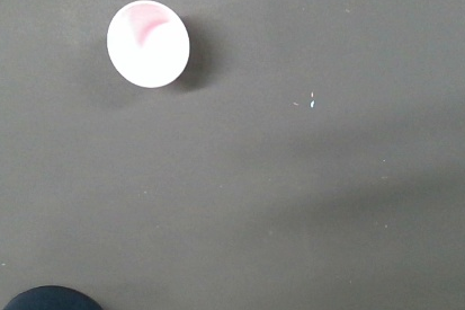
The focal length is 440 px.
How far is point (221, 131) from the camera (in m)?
0.510
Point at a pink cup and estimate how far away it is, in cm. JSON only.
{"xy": [148, 44], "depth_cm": 47.3}
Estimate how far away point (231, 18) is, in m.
0.468
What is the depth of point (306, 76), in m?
0.488
